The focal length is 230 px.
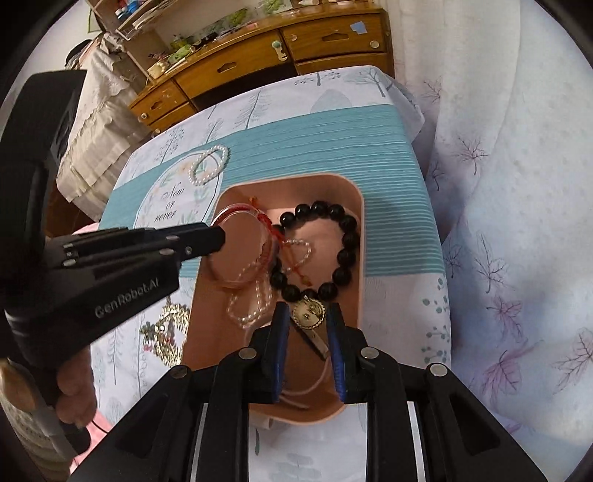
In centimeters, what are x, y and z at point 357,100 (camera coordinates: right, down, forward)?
(7.2, -21.8, 26.0)

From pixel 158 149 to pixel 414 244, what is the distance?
53.6 cm

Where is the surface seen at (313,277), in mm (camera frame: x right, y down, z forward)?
(6, 19, 187)

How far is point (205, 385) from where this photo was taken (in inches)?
2.61

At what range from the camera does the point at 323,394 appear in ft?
0.433

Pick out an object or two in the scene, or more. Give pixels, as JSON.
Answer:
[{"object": "clear bangle", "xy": [237, 252]}, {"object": "black bead bracelet", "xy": [347, 245]}]

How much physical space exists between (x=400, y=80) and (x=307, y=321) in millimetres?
698

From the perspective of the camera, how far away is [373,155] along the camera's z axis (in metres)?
0.218

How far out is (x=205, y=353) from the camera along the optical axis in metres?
0.166

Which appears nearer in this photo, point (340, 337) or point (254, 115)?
point (340, 337)

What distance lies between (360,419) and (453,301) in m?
0.363

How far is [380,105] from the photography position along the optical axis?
0.805ft

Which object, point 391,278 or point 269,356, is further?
point 391,278

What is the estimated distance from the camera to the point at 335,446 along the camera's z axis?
0.133 meters

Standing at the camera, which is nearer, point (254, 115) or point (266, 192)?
point (266, 192)

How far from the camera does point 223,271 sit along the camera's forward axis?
19.3cm

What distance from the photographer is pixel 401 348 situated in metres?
0.150

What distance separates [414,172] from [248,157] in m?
0.204
